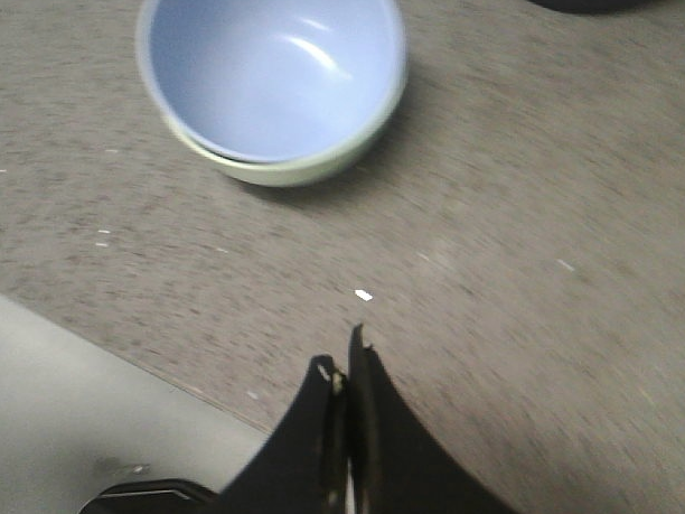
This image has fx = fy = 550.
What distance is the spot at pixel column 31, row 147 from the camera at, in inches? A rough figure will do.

Approximately 14 inches.

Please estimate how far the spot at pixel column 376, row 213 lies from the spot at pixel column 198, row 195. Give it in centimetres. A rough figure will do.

Around 11 centimetres, point to point.

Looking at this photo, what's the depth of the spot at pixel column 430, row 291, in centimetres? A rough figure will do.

Somewhere near 30 centimetres.

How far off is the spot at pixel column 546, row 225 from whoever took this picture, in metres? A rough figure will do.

Its depth is about 0.31 metres.

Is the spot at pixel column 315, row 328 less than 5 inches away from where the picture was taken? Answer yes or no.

no

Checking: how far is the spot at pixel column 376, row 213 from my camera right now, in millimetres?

Looks like 316 millimetres.

